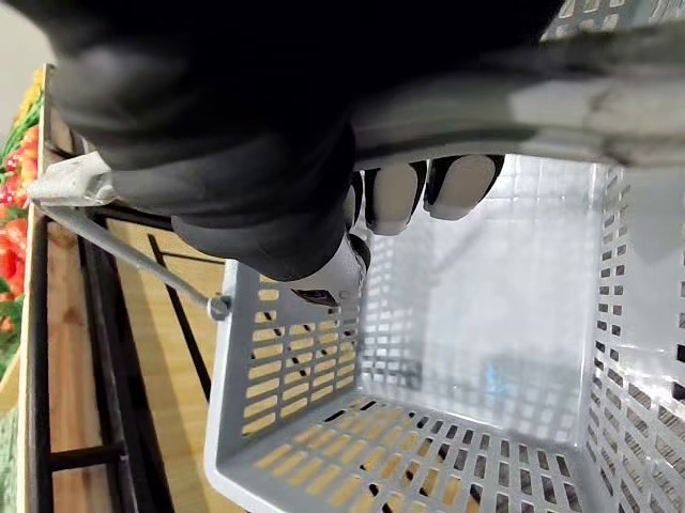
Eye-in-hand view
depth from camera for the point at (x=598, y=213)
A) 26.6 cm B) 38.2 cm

A) 26.6 cm

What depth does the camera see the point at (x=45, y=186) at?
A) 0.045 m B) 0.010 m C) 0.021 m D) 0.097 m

D) 0.097 m

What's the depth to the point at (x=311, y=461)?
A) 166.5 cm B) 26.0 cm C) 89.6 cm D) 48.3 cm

B) 26.0 cm

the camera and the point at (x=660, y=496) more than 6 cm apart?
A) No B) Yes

B) Yes

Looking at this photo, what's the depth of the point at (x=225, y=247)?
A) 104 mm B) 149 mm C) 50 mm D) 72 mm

D) 72 mm

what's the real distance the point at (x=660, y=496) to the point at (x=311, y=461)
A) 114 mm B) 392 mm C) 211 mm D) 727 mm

C) 211 mm

